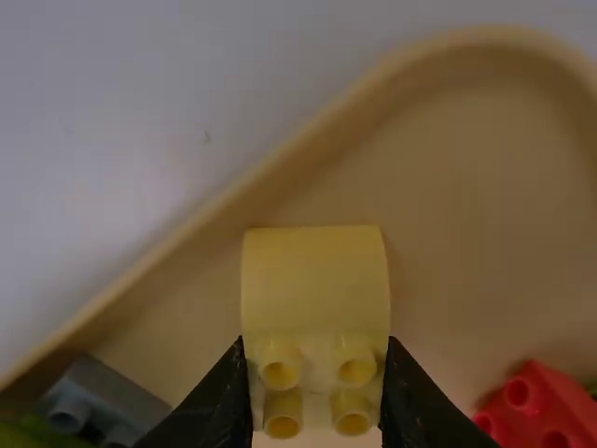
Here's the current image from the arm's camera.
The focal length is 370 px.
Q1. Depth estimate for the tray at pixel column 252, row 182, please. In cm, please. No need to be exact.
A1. 8

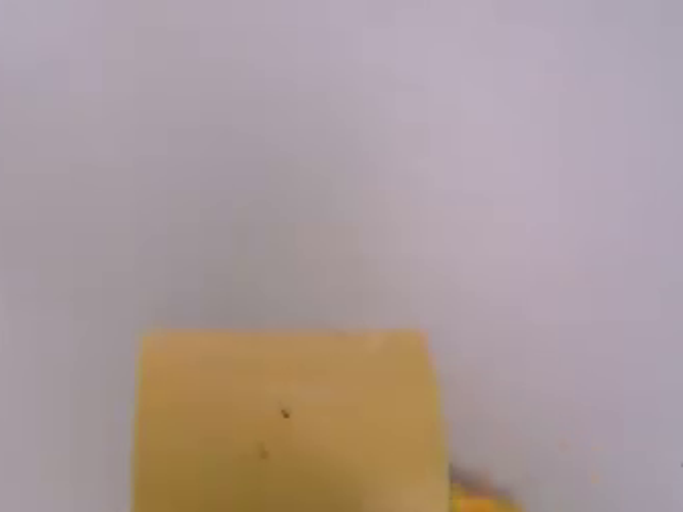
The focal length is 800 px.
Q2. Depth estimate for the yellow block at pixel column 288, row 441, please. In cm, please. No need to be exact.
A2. 8

